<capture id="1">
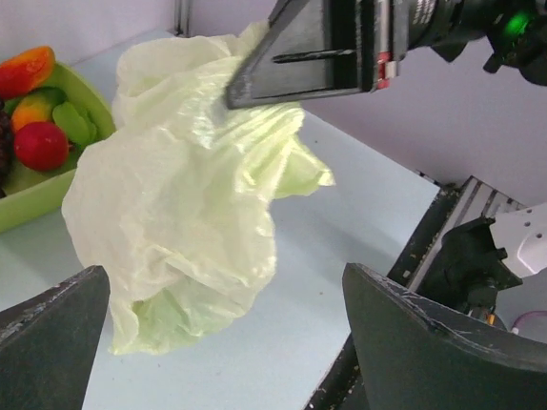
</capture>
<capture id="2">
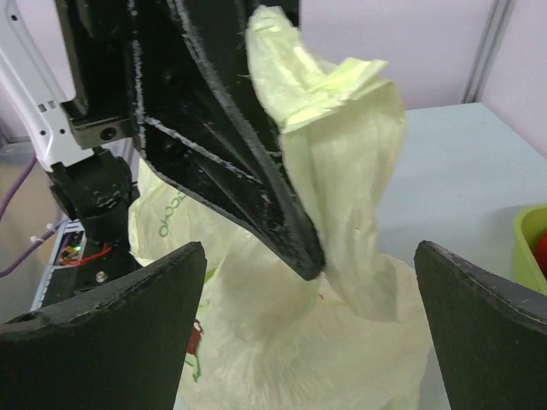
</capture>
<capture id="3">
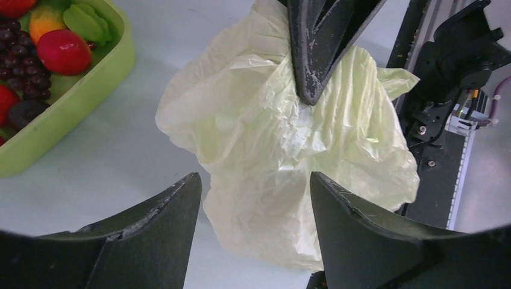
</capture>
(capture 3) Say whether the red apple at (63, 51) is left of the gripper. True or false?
True.
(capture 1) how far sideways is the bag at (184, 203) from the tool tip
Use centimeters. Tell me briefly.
Just about 2.3 centimetres left.
